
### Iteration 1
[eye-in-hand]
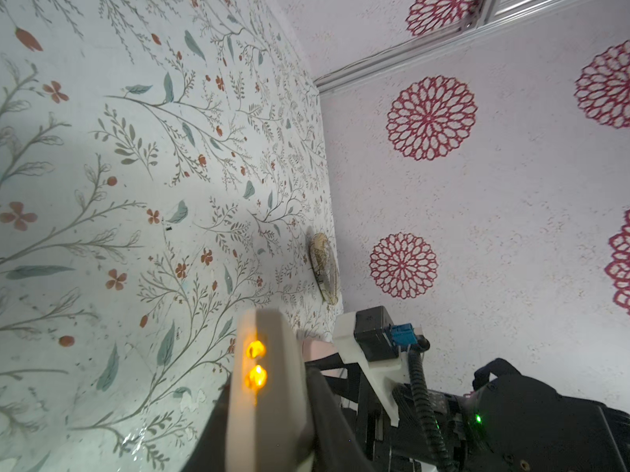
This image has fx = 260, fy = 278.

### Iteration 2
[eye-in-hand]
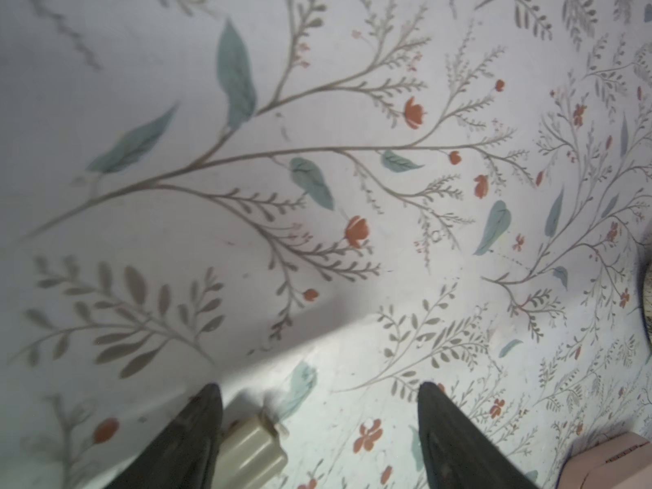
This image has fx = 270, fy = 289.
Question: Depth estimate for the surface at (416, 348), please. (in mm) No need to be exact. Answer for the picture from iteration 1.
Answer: 232

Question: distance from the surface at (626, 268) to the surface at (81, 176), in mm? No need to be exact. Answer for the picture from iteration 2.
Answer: 369

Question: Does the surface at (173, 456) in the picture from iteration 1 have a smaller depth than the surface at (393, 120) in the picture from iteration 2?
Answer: no

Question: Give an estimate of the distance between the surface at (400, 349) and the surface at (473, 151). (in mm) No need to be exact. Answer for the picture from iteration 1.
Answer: 654

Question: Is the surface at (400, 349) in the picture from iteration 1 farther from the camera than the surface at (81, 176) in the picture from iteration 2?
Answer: yes

